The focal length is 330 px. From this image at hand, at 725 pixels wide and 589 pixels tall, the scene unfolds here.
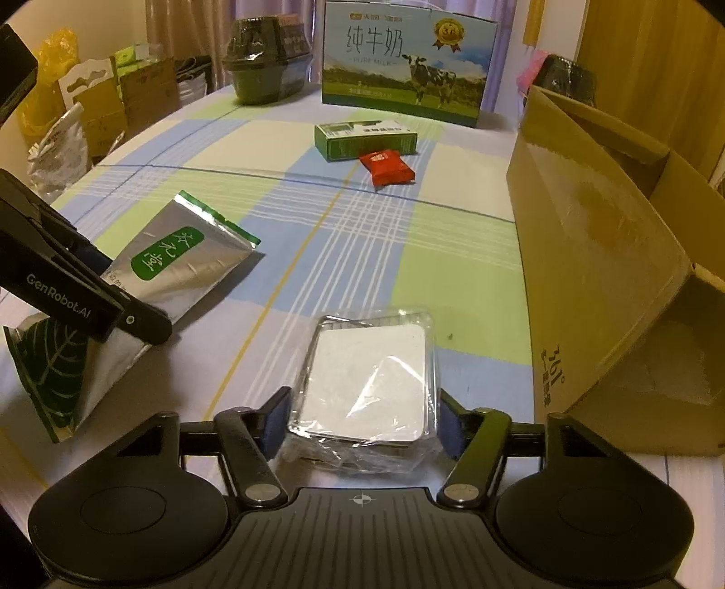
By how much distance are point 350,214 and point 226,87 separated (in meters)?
0.618

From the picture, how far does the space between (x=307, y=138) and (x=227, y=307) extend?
29.9cm

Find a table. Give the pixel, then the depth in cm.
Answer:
(453,271), 25.3 cm

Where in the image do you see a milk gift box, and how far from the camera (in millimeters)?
(407, 58), 424 millimeters

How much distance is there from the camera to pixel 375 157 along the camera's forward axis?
0.341 meters

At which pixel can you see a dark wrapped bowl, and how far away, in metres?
[267, 58], 0.432 metres

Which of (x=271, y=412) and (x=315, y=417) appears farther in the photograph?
(x=315, y=417)

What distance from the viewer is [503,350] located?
20.6 cm

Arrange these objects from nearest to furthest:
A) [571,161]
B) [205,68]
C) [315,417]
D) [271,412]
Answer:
[271,412], [315,417], [571,161], [205,68]

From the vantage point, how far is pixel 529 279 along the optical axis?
0.780ft

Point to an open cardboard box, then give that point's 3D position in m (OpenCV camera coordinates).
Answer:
(598, 280), at (0.110, -0.015, 0.129)

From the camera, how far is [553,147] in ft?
0.667

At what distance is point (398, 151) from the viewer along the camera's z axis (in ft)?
1.225

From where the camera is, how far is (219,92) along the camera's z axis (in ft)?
1.912

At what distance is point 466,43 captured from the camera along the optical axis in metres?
0.379

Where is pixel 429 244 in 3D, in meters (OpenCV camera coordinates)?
(0.056, -0.057, 0.273)

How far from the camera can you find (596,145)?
134mm

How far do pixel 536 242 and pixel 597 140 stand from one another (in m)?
0.211

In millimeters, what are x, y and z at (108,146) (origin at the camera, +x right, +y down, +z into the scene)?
(-910, -602, 857)

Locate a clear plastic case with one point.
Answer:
(371,380)

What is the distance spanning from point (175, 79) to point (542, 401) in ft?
5.218

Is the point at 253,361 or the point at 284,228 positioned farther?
the point at 284,228
